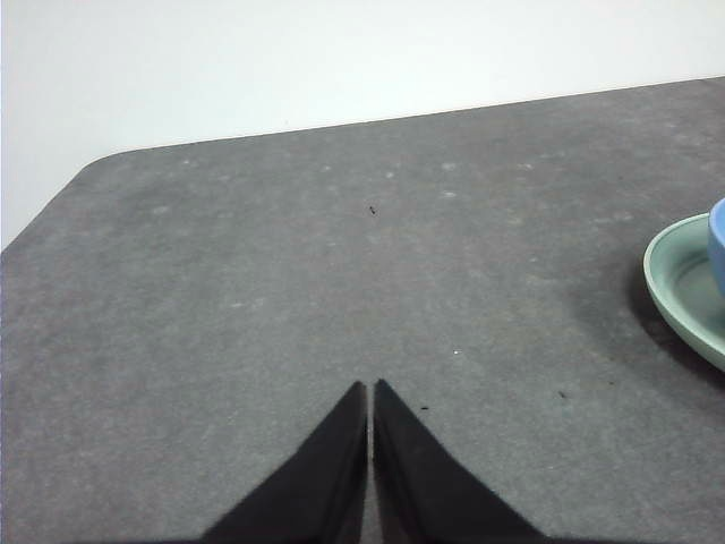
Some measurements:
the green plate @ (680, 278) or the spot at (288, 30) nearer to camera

The closer one is the green plate @ (680, 278).

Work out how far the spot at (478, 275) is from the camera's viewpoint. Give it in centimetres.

About 37.1 centimetres.

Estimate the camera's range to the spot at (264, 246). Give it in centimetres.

Looks like 43.4 centimetres.

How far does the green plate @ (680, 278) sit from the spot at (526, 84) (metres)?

My estimate is 0.446 metres.

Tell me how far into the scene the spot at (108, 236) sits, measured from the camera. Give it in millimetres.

477 millimetres, roughly.

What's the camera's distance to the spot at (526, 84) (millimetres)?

Maybe 707 millimetres.

